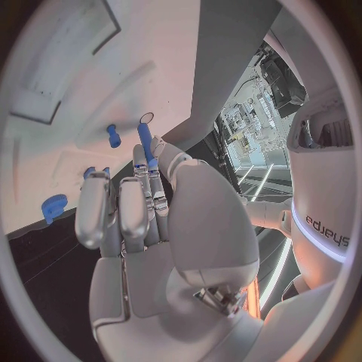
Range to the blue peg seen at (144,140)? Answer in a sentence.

From the viewpoint of this photo, the blue peg seen at (144,140) is 0.130 m away.

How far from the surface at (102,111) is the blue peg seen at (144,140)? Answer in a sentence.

A straight line from the blue peg seen at (144,140) to the surface at (102,111) would be 0.063 m long.

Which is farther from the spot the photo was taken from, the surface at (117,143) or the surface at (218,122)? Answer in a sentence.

Comparing the surface at (218,122) and the surface at (117,143), the more distant object is the surface at (218,122).

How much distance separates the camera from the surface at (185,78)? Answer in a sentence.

The surface at (185,78) lies at roughly 0.112 m from the camera.

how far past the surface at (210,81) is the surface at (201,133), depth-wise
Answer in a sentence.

How much farther the surface at (201,133) is than the surface at (210,81) from the camera: 0.328 m.

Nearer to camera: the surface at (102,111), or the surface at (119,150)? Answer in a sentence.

Comparing the surface at (102,111) with the surface at (119,150), the nearer to the camera is the surface at (102,111).

